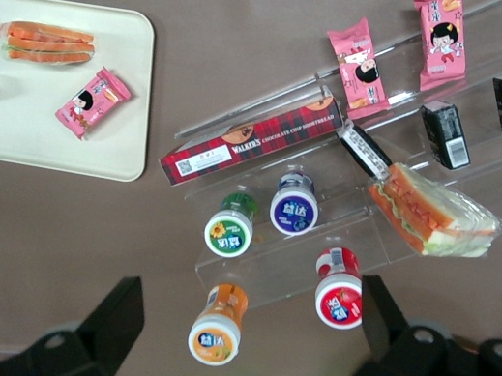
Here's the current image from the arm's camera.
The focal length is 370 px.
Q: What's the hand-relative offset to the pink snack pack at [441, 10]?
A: 8.3 inches to the right, 7.4 inches up, 13.2 inches forward
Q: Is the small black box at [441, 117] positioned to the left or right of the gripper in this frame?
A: right
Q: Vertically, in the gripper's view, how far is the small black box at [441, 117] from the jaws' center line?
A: 2.3 inches up
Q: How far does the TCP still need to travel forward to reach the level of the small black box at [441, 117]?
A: 10.6 inches
